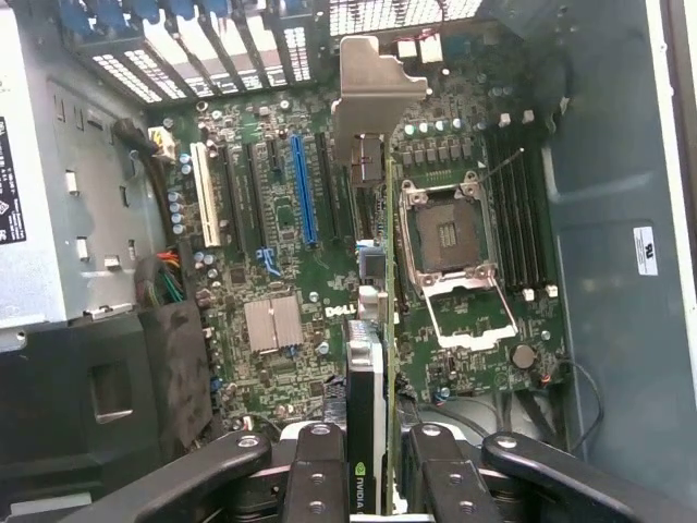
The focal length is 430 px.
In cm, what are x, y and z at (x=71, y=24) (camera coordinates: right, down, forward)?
(-15.9, -14.0, 24.4)

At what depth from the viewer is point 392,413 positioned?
0.422ft

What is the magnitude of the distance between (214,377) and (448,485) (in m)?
0.320

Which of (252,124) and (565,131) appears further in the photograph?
(252,124)

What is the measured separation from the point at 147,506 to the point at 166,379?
0.214m

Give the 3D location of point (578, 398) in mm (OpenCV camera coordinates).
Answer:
(200, 114, 367)

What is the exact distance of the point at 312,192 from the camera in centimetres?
36.6

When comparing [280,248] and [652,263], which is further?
[280,248]

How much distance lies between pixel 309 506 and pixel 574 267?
33.5cm

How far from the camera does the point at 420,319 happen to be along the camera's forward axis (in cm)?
37.1

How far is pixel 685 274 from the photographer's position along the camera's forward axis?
22.5cm

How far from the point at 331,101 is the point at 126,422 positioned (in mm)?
284

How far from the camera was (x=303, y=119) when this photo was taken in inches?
14.40

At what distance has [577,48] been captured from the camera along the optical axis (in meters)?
0.299

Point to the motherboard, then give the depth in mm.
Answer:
(272, 228), 367 mm

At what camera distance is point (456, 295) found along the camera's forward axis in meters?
0.372

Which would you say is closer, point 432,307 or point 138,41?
point 138,41

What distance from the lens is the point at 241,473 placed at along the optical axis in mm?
90
